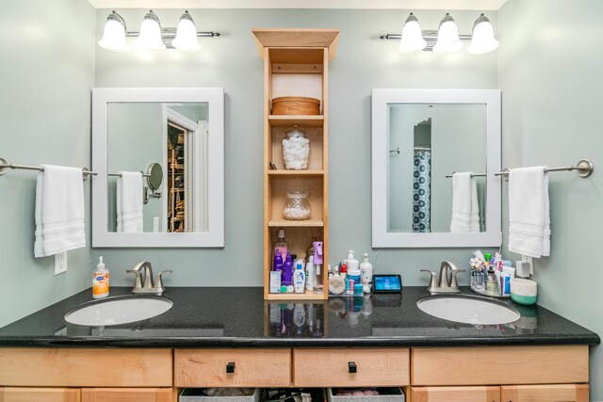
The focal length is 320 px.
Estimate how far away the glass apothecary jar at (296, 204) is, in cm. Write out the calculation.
Edges: (296, 191), (296, 220)
Actual size ≈ 14.5 cm
Size in the image = 220 - 191 = 29 px
Distance from the camera = focal length * actual size / size in the image = 320 * 14.5 / 29 = 160.0 cm
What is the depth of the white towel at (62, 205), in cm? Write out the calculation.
Edges: (59, 165), (59, 253)
Actual size ≈ 37.6 cm
Size in the image = 253 - 165 = 88 px
Distance from the camera = focal length * actual size / size in the image = 320 * 37.6 / 88 = 136.7 cm
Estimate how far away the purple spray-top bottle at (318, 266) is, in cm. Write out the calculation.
Edges: (317, 240), (318, 286)
Actual size ≈ 22.6 cm
Size in the image = sqrt((318 - 317)^2 + (286 - 240)^2) = 46 px
Distance from the camera = focal length * actual size / size in the image = 320 * 22.6 / 46 = 157.2 cm
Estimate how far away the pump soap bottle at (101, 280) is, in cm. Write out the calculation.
Edges: (100, 256), (100, 298)
Actual size ≈ 20.5 cm
Size in the image = 298 - 256 = 42 px
Distance from the camera = focal length * actual size / size in the image = 320 * 20.5 / 42 = 156.2 cm
